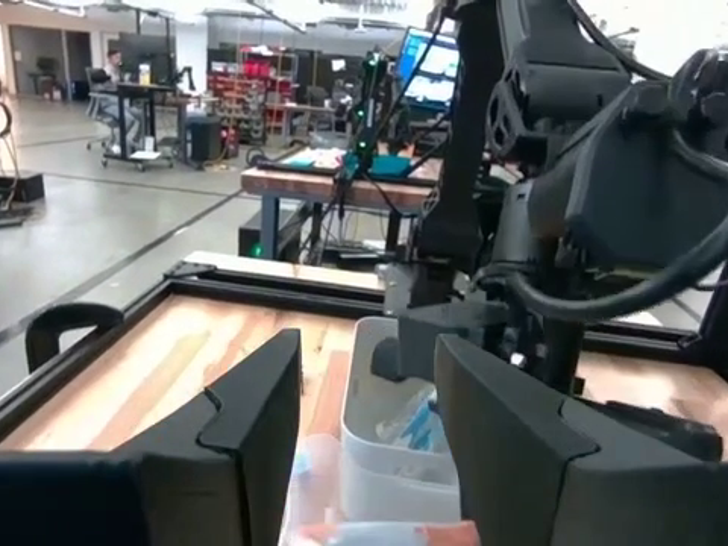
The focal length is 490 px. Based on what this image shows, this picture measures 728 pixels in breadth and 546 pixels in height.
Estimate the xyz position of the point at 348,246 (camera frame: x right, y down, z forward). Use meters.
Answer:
(-0.106, -0.165, 3.084)

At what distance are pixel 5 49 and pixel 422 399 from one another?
6.441 meters

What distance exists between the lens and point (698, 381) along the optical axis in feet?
2.172

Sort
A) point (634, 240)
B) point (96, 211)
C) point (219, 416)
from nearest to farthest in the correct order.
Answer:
1. point (219, 416)
2. point (634, 240)
3. point (96, 211)

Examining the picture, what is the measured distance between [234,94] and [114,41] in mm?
1512

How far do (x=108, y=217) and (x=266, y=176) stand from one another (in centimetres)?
298.5

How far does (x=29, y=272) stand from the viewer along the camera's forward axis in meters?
2.963

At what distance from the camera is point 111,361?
0.539 meters

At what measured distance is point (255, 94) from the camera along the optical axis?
17.474 feet

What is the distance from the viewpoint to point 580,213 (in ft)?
0.661

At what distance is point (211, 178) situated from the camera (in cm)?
559.3

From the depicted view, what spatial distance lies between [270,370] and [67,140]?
279.18 inches

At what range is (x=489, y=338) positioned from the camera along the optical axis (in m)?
0.266

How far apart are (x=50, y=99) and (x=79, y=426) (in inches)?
270.35

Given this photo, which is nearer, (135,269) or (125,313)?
(125,313)

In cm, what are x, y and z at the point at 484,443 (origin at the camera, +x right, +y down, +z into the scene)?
(2.0, 2.8, 8.1)

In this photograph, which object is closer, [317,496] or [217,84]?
[317,496]

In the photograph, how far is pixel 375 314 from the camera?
71.0cm

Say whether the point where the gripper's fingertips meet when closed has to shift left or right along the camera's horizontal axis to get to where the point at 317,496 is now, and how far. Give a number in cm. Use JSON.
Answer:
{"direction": "left", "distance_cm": 3.9}

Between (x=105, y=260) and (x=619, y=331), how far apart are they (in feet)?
10.928

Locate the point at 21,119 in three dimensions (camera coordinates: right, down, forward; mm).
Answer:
(-4066, -1833, 5516)

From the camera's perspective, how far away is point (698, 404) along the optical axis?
1.992ft

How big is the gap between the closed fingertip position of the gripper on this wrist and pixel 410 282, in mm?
685

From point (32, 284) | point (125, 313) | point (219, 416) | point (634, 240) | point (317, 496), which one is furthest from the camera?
point (32, 284)

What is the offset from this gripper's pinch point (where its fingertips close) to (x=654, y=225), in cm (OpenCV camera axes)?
(11.2, -3.9, 9.1)

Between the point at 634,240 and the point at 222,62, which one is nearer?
the point at 634,240

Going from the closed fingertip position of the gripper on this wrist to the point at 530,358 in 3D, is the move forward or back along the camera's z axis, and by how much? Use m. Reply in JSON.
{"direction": "forward", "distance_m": 0.155}
